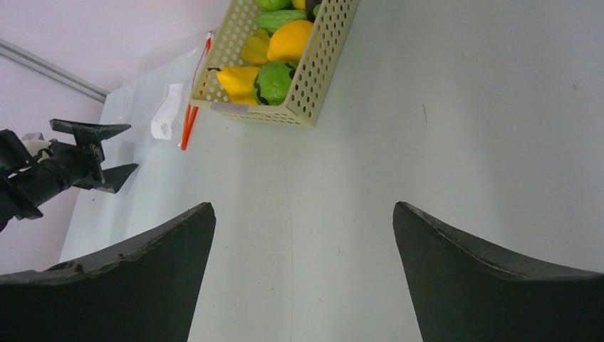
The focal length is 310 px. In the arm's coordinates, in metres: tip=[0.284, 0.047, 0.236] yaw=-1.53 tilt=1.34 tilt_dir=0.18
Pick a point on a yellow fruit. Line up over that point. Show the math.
Yellow fruit: pixel (290, 37)
Where the gripper would land: (415, 261)
Offset right in the picture ~ -0.114 m
Offset up in the picture ~ 0.317 m
Picture right, in the arm's axes = (cos(yaw), sin(yaw)) = (cos(-1.53), sin(-1.53)) = (0.041, -0.999)
Picture up, in the arm's axes = (-sin(yaw), cos(yaw)) = (0.999, 0.041)
Move = offset right * picture right + offset up * picture up = -0.114 * (0.041, -0.999) + 0.317 * (0.999, 0.041) = (0.312, 0.127) m
Goal = tip + move = (0.284, 0.047) + (0.312, 0.127) = (0.596, 0.174) m
Distance to move = sqrt(0.312**2 + 0.127**2) = 0.337 m
Lined up already (within 0.02 m)? 0.337 >= 0.02, so no
